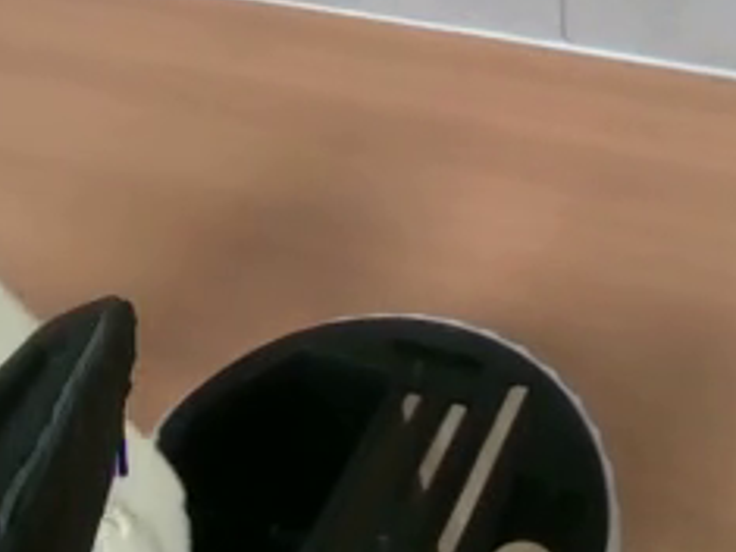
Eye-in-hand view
Prompt: Okay, the point at column 618, row 412 versus the point at column 70, row 230: which one's closer to the camera?
Response: the point at column 618, row 412

Prompt: Okay, the point at column 245, row 393 versus the point at column 731, row 318: which one's closer to the camera?
Response: the point at column 245, row 393

Prompt: Okay, the point at column 54, row 139 versus the point at column 396, row 424: which one's closer to the camera?
Response: the point at column 396, row 424

